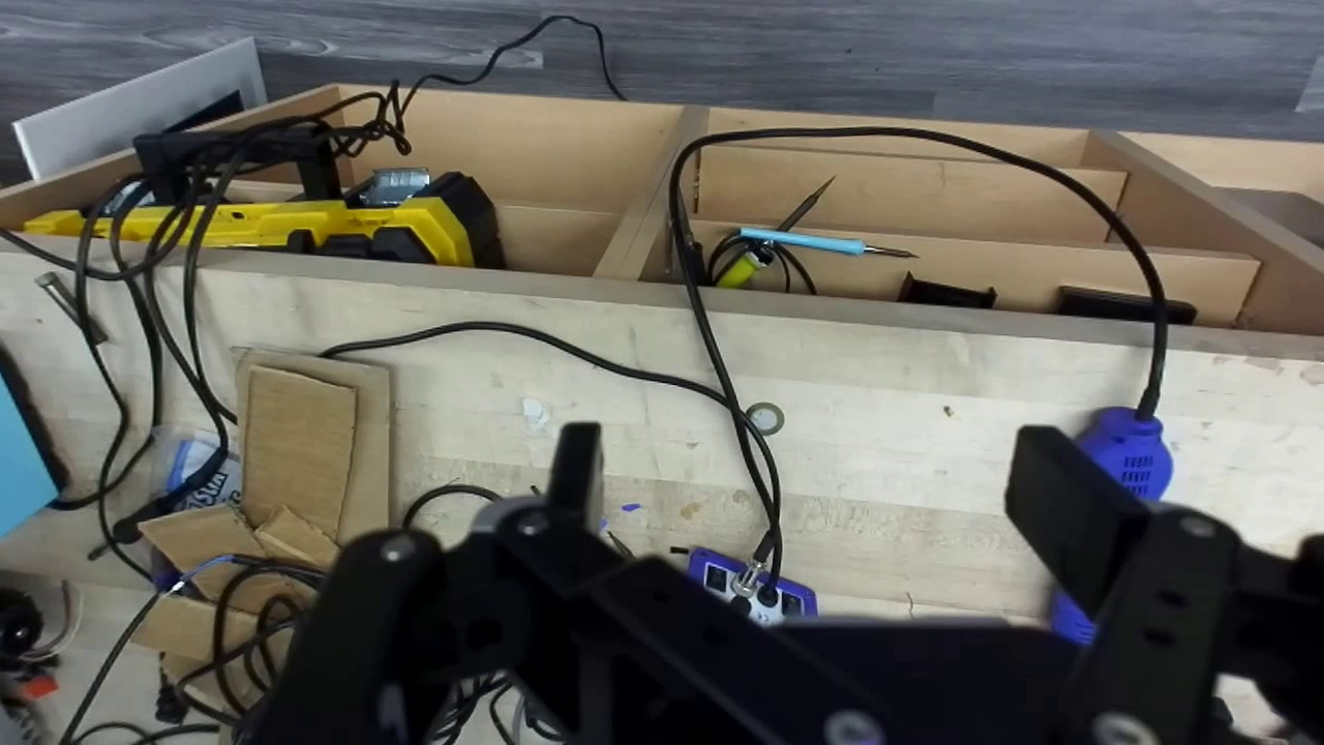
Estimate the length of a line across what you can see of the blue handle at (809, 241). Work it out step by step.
Real size ≈ 12.5 cm
Edge pixels: (739, 234), (865, 248)
Apparent size = √((865 − 739)² + (248 − 234)²) = 127 px
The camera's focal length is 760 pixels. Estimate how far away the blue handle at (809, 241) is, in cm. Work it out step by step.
Distance from the camera = focal length × real size ÷ apparent size = 760 × 12.5 ÷ 127 = 74.8 cm
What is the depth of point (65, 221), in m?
0.607
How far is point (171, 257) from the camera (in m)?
0.519
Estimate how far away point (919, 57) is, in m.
1.243
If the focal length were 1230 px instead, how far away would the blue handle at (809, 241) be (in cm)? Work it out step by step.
Distance from the camera = focal length × real size ÷ apparent size = 1230 × 12.5 ÷ 127 = 121.1 cm
